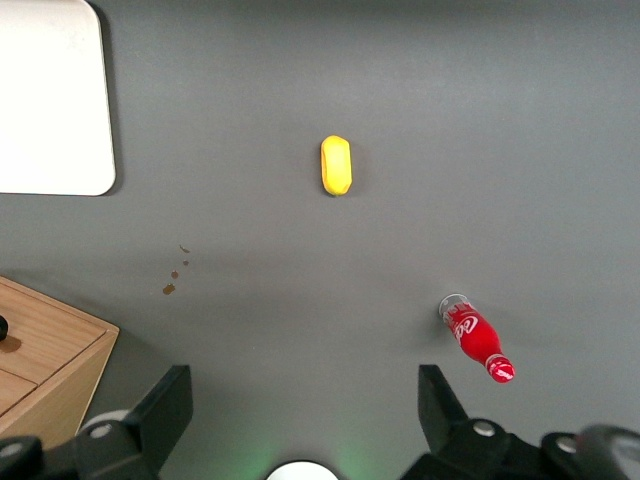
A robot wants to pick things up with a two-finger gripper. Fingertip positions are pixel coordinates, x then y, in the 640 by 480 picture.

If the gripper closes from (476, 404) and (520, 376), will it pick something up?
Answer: No

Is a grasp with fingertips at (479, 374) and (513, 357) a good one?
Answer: Yes

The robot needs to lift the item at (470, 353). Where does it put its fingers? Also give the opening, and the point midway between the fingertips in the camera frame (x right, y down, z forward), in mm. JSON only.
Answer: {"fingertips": [[471, 375], [516, 347]], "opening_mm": 65, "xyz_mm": [210, 150, 474]}

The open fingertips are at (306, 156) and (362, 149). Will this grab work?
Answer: Yes

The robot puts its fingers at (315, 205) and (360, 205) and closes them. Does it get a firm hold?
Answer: No

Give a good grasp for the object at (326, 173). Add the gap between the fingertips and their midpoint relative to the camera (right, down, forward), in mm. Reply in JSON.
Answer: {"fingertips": [[315, 168], [356, 164]], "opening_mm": 60, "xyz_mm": [16, -107, 558]}

